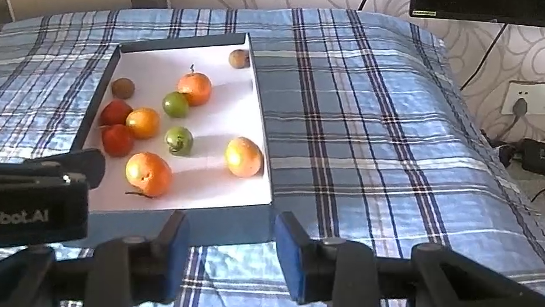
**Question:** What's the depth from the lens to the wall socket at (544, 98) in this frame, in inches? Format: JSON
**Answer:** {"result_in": 32.2}

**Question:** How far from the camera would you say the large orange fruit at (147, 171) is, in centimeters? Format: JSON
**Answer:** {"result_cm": 34.5}

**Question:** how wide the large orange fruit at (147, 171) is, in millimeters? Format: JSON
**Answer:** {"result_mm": 41}

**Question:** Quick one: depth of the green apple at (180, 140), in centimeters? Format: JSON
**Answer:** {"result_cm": 39.4}

